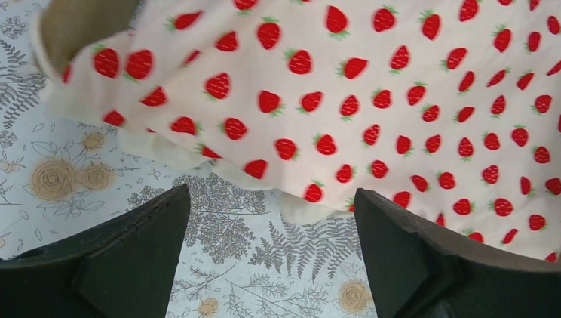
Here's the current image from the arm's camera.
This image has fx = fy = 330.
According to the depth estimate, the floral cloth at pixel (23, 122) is 332 millimetres from the camera.
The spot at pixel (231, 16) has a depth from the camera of 214 millimetres.
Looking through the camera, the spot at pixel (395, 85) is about 253 millimetres away.
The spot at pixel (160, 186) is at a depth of 358 millimetres.
